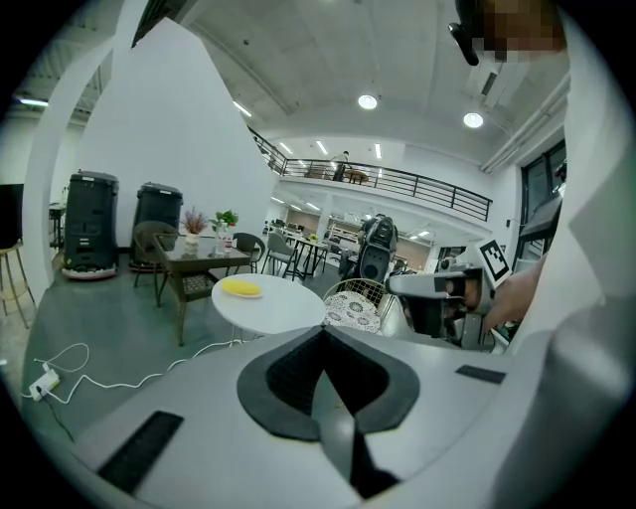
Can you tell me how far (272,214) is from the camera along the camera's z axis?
5.626 m

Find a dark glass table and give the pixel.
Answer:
(189, 260)

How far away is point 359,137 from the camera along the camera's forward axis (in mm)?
4186

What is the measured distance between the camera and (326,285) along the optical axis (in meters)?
3.053

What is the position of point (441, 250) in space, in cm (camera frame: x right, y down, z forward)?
(482.9, -13.8, 505.6)

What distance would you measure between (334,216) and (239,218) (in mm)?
3406

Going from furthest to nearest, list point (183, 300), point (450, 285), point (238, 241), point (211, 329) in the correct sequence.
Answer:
point (238, 241) → point (211, 329) → point (183, 300) → point (450, 285)

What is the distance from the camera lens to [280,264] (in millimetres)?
3262

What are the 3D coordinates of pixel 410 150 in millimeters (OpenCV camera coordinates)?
(2987, -3413, 3963)

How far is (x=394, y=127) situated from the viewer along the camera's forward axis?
11.728 ft

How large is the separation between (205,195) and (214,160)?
0.654 meters

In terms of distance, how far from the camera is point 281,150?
5614 millimetres

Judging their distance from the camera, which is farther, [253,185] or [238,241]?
[253,185]

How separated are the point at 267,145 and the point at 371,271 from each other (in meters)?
6.101

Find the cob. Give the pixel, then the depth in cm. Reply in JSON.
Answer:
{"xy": [240, 287], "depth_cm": 55.1}

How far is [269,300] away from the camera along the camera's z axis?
0.607m

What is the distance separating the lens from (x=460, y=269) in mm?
184

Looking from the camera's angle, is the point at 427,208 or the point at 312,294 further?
the point at 427,208

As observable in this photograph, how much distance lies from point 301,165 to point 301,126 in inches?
58.64
